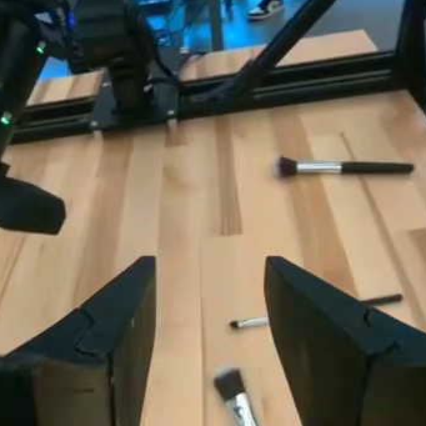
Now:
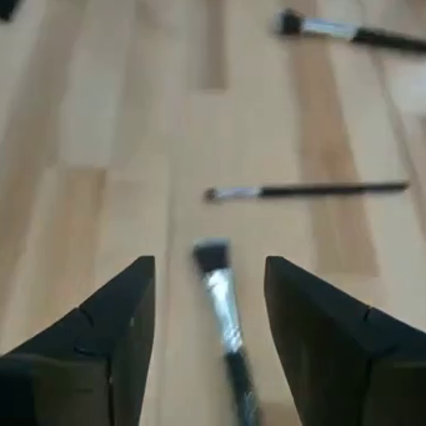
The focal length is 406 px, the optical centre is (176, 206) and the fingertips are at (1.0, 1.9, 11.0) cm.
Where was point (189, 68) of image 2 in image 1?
[209, 217]
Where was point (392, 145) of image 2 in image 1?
[386, 261]
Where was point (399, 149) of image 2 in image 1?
[392, 263]
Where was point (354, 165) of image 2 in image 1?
[353, 285]
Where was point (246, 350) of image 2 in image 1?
out of view
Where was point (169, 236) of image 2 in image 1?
[202, 366]
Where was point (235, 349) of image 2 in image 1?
out of view
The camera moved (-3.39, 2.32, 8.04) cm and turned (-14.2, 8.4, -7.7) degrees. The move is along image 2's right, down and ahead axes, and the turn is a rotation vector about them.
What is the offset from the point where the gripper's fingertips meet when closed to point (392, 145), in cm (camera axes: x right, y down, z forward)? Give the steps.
Match in image 1: (386, 261)
Lens distortion: small
With the camera's turn undone = (386, 261) rotated by (14.2, -8.4, 7.7) degrees = (312, 182)
Parallax in x = 312 - 392 = -80 px
Pixels from centre = 312 - 176 = 136 px
Depth = (focal length × move right - pixels from centre × move ahead) / parallax = (406 × (-3.39) - 136 × 8.04) / (-80) = (-1376.34 - 1093.44) / (-80) = -2469.78 / (-80) = 30.9 cm
Right of the camera ≈ 16.6 cm
Down from the camera ≈ -4.7 cm
From the fingertips = (right, down, depth) - fingertips = (16.6, -4.7, 30.9) - (1.0, 1.9, 11.0) = (15.6, -6.6, 19.9) cm
Between the fingers? no
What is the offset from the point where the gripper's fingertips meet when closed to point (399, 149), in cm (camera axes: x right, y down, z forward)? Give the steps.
Match in image 1: (392, 263)
Lens distortion: small
With the camera's turn undone = (392, 263) rotated by (14.2, -8.4, 7.7) degrees = (317, 184)
Parallax in x = 317 - 399 = -82 px
Pixels from centre = 317 - 176 = 141 px
Depth = (focal length × move right - pixels from centre × move ahead) / parallax = (406 × (-3.39) - 141 × 8.04) / (-82) = (-1376.34 - 1133.64) / (-82) = -2509.98 / (-82) = 30.6 cm
Right of the camera ≈ 17.0 cm
Down from the camera ≈ -4.3 cm
From the fingertips = (right, down, depth) - fingertips = (17.0, -4.3, 30.6) - (1.0, 1.9, 11.0) = (16.0, -6.2, 19.6) cm
Between the fingers? no
